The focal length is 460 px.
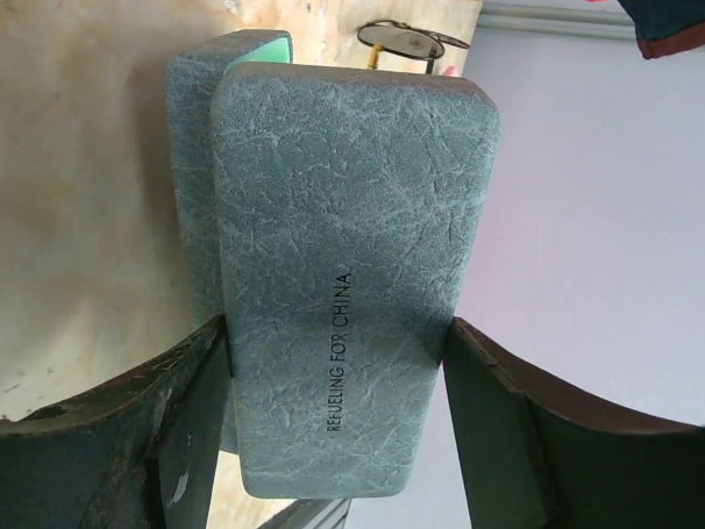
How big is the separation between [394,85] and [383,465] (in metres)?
0.12

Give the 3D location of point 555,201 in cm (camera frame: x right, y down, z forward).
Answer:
(28.4, -8.8, 63.3)

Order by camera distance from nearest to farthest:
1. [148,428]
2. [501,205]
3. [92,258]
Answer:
1. [148,428]
2. [92,258]
3. [501,205]

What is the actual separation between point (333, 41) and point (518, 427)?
0.789 feet

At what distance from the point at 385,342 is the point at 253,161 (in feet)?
0.20

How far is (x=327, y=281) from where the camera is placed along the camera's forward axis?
0.386 feet

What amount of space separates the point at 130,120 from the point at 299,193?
0.249 ft

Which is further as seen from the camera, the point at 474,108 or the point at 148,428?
the point at 474,108

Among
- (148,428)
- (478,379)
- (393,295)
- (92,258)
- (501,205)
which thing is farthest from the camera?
(501,205)

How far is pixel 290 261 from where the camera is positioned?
0.374 feet

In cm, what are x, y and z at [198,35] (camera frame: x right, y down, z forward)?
(-5.5, -8.2, 16.1)

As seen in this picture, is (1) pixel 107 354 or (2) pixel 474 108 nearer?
(2) pixel 474 108

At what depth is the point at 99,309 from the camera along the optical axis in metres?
0.15

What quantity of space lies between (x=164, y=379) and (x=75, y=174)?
0.08 m

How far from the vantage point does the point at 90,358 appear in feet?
0.50

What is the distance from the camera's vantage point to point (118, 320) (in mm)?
159

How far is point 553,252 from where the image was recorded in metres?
0.62

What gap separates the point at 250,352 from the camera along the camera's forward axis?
0.417 ft

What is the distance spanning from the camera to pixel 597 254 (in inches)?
23.79

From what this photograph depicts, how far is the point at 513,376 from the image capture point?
93mm

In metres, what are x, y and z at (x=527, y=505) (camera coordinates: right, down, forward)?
(0.028, 0.039, 0.073)

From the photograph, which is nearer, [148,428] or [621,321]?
[148,428]

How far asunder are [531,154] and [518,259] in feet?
0.52
